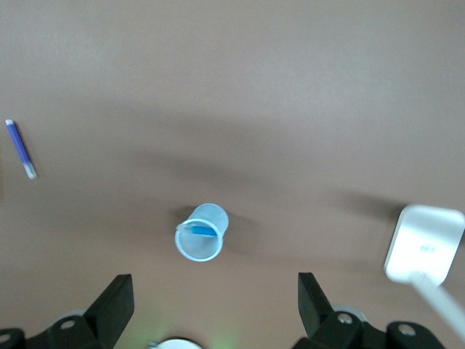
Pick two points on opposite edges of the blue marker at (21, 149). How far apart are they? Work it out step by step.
Real size ≈ 13.8 cm
Edges: (8, 119), (34, 178)
Size in the image = √((34 - 8)² + (178 - 119)²) = 64 px
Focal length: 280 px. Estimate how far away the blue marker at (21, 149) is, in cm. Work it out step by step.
Distance = focal length · real size / size in the image = 280 · 13.8 / 64 = 60.4 cm
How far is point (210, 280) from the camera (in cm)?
66.5
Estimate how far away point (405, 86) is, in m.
0.512
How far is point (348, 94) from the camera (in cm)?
52.7
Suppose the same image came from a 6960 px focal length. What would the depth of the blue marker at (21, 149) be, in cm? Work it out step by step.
Distance = focal length · real size / size in the image = 6960 · 13.8 / 64 = 1500.8 cm
